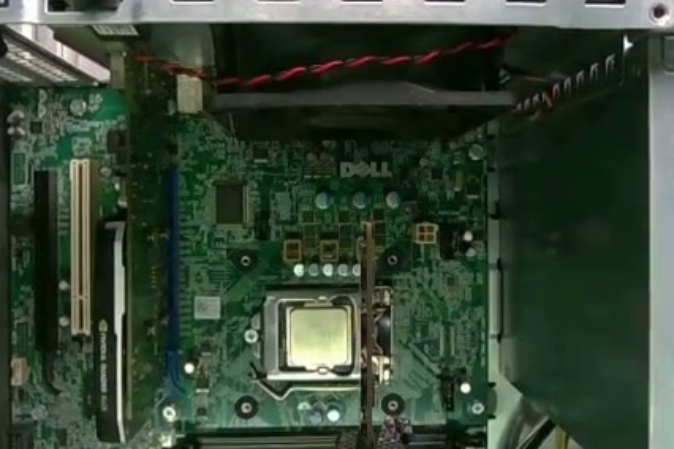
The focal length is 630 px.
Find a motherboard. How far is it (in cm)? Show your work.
Location: (190, 302)
Endpoints: (13, 319), (486, 310)
Span in the image = sqrt((486 - 13)^2 + (319 - 310)^2) = 473 px
Physical span ≈ 24.1 cm
Depth = focal length * physical span / span in the image = 630 * 24.1 / 473 = 32.1 cm
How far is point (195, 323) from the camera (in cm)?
32.0
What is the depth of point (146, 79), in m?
0.271
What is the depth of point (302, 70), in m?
0.173
